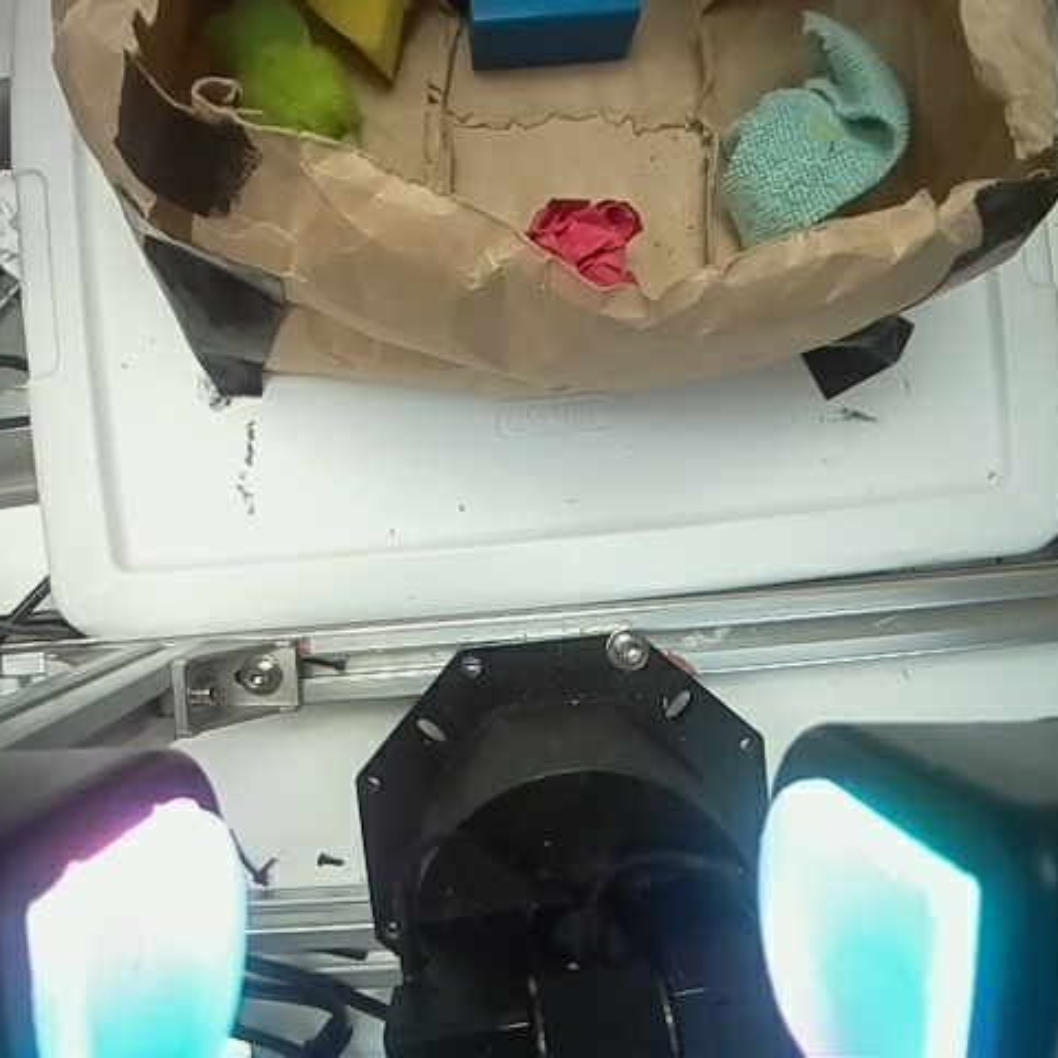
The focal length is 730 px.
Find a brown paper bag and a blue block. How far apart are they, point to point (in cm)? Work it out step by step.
Brown paper bag: at (408, 270), depth ≈ 17.1 cm
Blue block: at (565, 42), depth ≈ 26.4 cm
Offset across the image ≈ 13.2 cm
Depth offset = 26.4 - 17.1 = 9.3 cm
Distance = sqrt(offset across the image^2 + depth offset^2) = sqrt(13.2^2 + 9.3^2) = 16.1 cm
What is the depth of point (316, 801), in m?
0.324
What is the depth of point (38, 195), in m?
0.317
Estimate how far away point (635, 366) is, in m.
0.200
